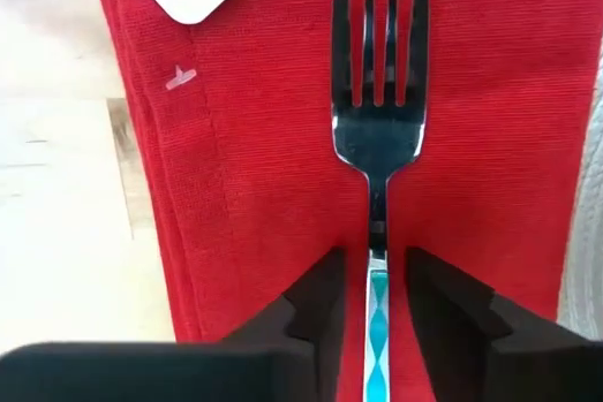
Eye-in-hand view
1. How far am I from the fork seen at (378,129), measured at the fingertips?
4.0 centimeters.
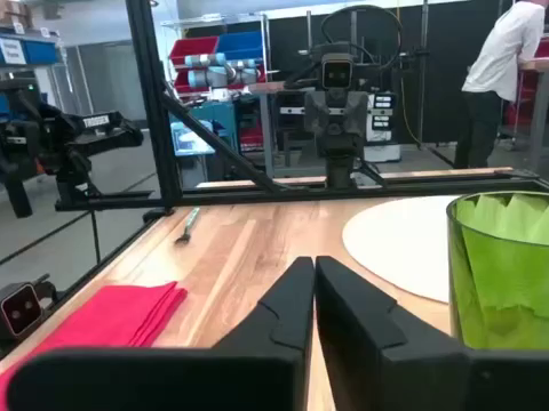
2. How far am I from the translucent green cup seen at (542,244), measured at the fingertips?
13.3 centimeters.
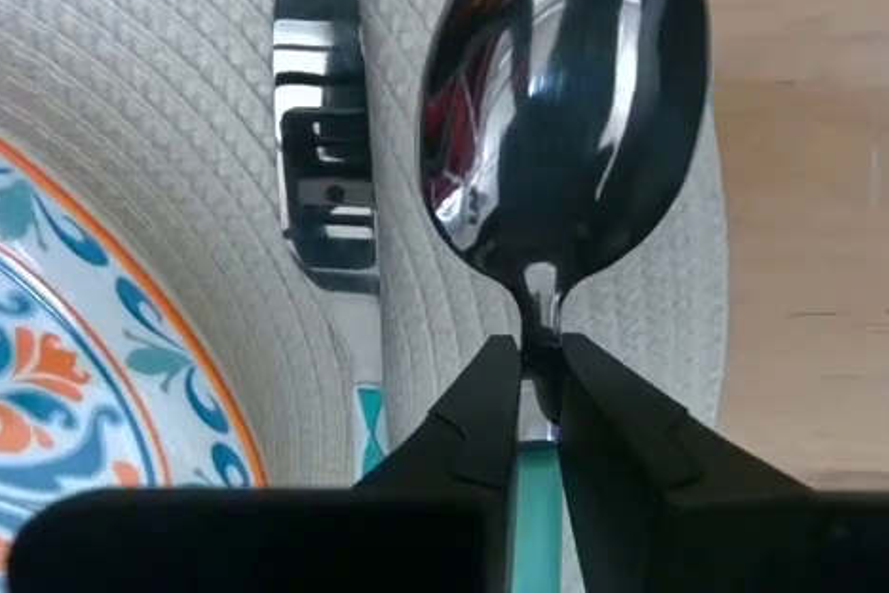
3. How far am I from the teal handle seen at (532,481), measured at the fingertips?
2.3 centimeters.
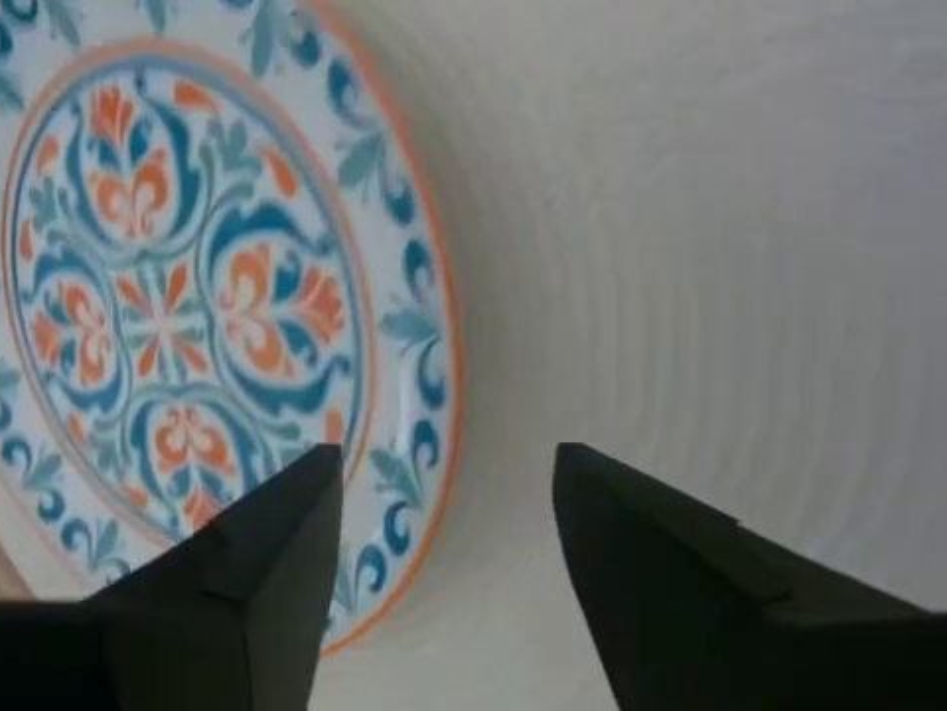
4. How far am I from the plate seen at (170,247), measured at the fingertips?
10.9 centimeters.
